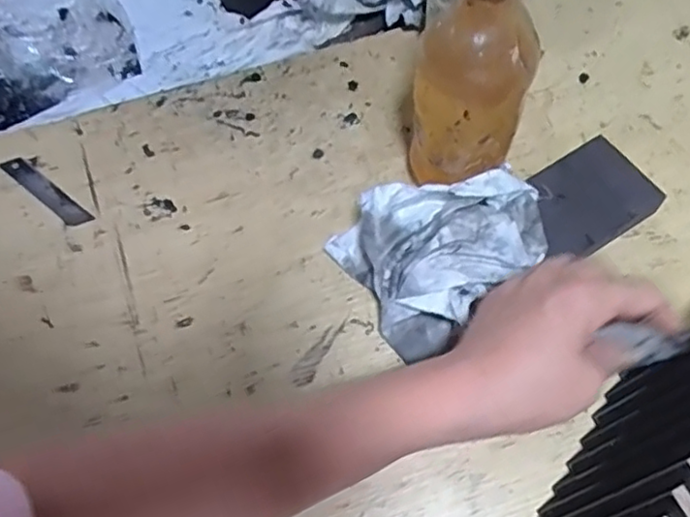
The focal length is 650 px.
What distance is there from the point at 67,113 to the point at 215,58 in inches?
5.51

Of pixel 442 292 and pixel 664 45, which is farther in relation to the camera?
pixel 664 45

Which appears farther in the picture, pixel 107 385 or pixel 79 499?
pixel 107 385

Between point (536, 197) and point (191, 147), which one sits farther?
point (191, 147)

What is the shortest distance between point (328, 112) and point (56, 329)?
0.887 ft

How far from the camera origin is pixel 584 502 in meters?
0.357

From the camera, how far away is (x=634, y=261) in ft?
1.522

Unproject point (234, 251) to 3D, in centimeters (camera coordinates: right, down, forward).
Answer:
(-8.4, -0.6, 49.6)

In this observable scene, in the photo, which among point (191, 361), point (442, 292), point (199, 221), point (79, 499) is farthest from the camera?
point (199, 221)

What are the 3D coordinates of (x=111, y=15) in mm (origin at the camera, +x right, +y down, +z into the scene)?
(-222, -232, 624)

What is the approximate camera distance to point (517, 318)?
326 millimetres

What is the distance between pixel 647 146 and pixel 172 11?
1.523ft

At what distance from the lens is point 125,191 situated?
1.723 feet

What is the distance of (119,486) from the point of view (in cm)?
28.6

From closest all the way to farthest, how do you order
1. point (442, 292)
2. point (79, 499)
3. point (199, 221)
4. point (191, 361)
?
point (79, 499), point (442, 292), point (191, 361), point (199, 221)

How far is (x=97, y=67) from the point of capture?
0.591 meters

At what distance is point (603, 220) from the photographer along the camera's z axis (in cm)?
46.7

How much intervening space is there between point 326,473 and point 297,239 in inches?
8.49

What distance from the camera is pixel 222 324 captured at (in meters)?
0.466

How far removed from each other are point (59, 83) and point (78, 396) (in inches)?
11.32

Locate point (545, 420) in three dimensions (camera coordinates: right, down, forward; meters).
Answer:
(0.099, 0.080, 0.317)

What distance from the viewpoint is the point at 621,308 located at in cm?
32.1

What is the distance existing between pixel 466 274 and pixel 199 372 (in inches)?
7.71
